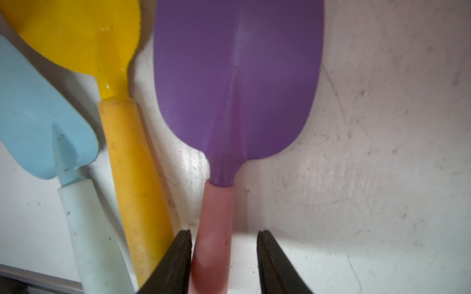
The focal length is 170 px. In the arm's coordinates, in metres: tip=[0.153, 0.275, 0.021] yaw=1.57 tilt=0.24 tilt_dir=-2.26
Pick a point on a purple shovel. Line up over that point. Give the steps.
Purple shovel: at (237, 76)
Where the gripper would land: (229, 240)
Gap right in the picture ≈ 0.001 m
Gap up in the picture ≈ 0.083 m
Picture right, in the arm's axes = (cos(yaw), sin(yaw)) = (cos(1.57), sin(1.57)) = (0.001, 1.000)
Picture up, in the arm's axes = (-sin(yaw), cos(yaw)) = (-1.000, 0.001)
Move = gap right × picture right + gap up × picture up = 0.001 × (0.001, 1.000) + 0.083 × (-1.000, 0.001) = (-0.083, 0.001) m
New position = tip + move = (0.153, 0.275) + (-0.083, 0.001) = (0.070, 0.276) m
Distance to move = √((-0.083)² + 0.001²) = 0.083 m
Lined up before the move (within 0.02 m)? 0.083 ≥ 0.02, so no
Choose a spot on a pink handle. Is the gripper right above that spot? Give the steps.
Pink handle: at (214, 229)
Where the gripper would land: (229, 240)
Gap right in the picture ≈ -0.006 m
Gap up in the picture ≈ 0.016 m
Picture right, in the arm's axes = (cos(yaw), sin(yaw)) = (cos(1.57), sin(1.57)) = (0.001, 1.000)
Picture up, in the arm's axes = (-sin(yaw), cos(yaw)) = (-1.000, 0.001)
Move = gap right × picture right + gap up × picture up = -0.006 × (0.001, 1.000) + 0.016 × (-1.000, 0.001) = (-0.016, -0.006) m
New position = tip + move = (0.153, 0.275) + (-0.016, -0.006) = (0.137, 0.269) m
Distance to move = √((-0.016)² + (-0.006)²) = 0.017 m
Lined up (within 0.02 m)? 0.017 < 0.02, so yes
